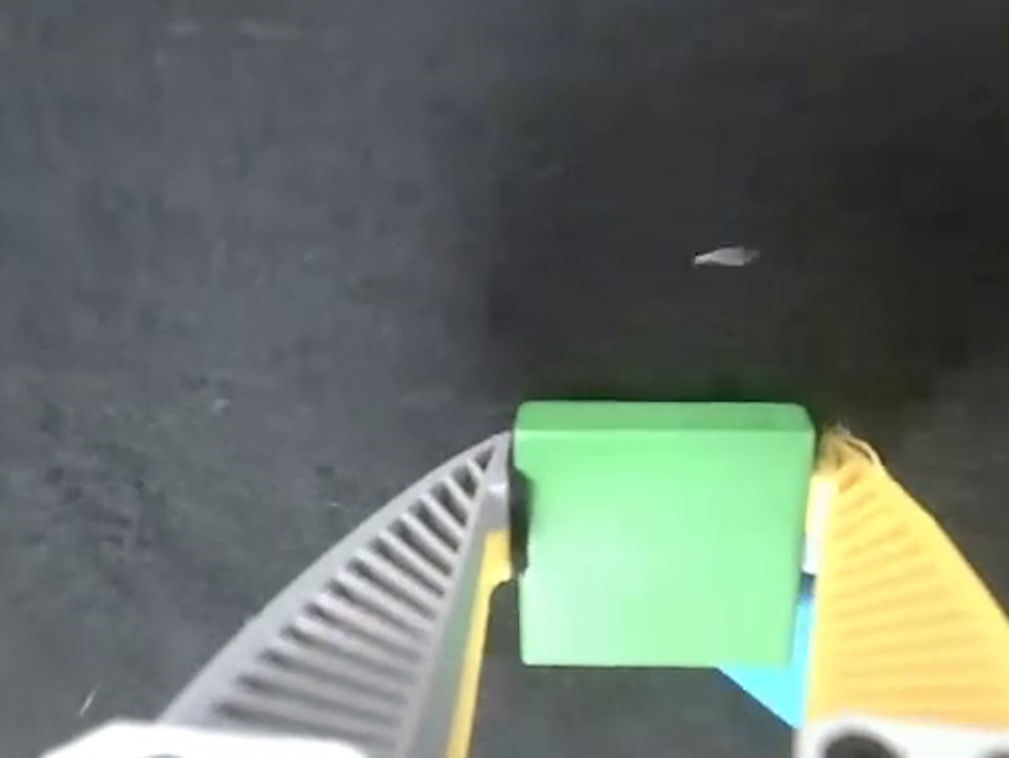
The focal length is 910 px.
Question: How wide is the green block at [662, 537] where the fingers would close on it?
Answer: Looks like 3.4 cm.

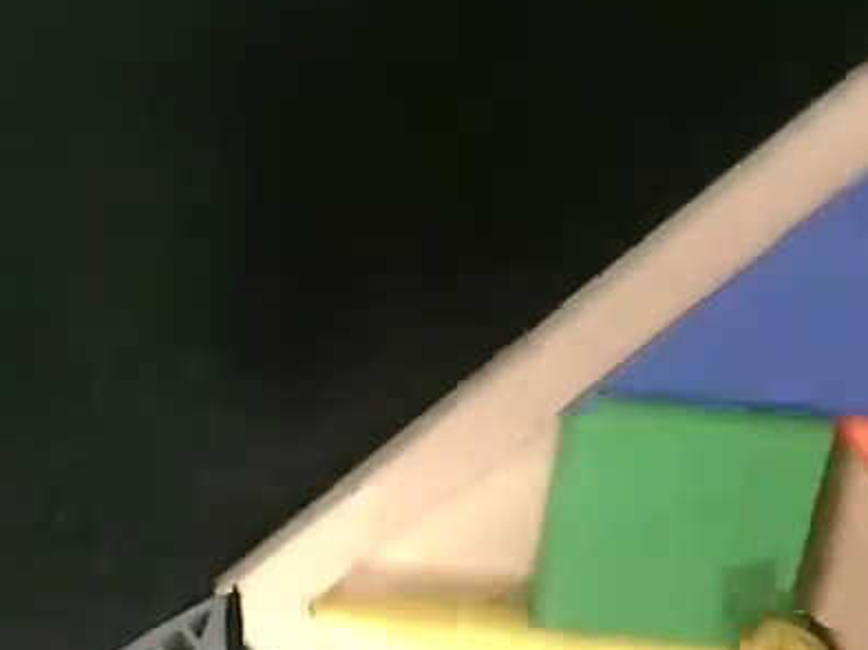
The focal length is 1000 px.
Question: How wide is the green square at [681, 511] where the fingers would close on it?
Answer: Looks like 3.6 cm.

